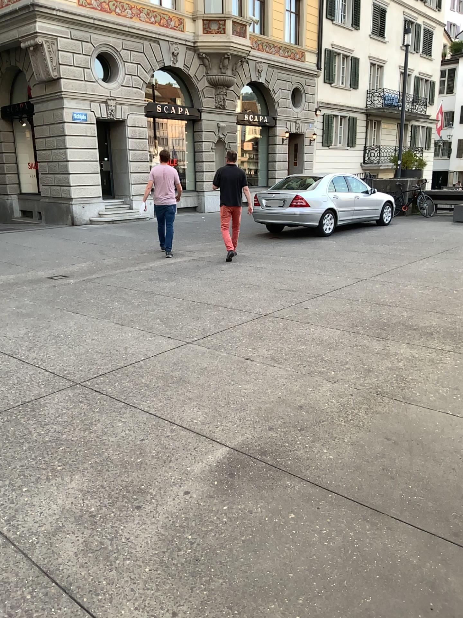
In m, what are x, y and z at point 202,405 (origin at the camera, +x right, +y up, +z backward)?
(-0.19, -0.63, -3.30)

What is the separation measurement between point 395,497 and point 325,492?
12.2 inches

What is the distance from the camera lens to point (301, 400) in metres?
3.33

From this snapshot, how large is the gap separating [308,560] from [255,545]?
0.71ft

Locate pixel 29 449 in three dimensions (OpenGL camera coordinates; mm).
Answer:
(-1111, -773, -2805)

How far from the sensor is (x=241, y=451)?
2.75m

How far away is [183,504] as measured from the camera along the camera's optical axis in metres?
2.32

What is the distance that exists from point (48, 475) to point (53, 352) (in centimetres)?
193

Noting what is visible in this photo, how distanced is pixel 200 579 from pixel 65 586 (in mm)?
490

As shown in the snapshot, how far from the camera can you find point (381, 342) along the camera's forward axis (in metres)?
4.39

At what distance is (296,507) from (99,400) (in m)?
1.64

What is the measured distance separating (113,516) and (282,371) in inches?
73.6

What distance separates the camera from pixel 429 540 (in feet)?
6.74

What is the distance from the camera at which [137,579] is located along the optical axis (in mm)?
1896

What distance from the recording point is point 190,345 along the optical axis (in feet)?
14.6

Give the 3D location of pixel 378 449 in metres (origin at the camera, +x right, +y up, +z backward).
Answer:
(0.77, -0.75, -2.72)

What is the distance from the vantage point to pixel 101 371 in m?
3.90

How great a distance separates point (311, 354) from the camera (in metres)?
4.17
